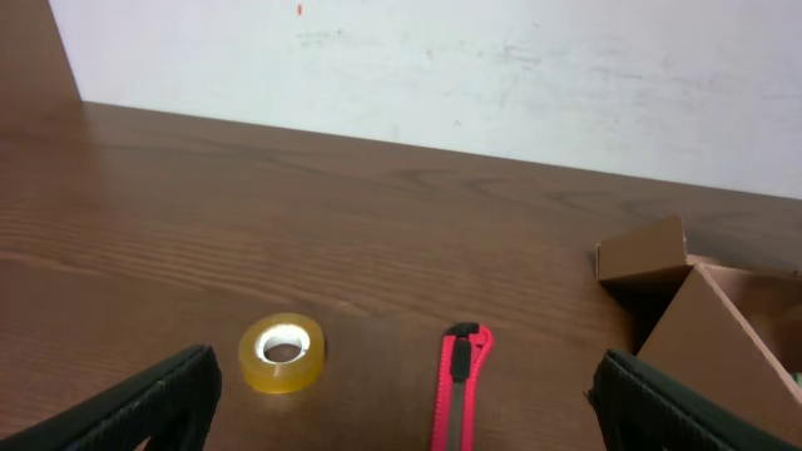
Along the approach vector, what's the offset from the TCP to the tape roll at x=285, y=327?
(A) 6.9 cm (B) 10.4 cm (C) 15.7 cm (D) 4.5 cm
C
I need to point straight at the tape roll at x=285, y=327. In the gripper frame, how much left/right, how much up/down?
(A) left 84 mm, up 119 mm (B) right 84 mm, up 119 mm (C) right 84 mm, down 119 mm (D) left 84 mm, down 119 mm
D
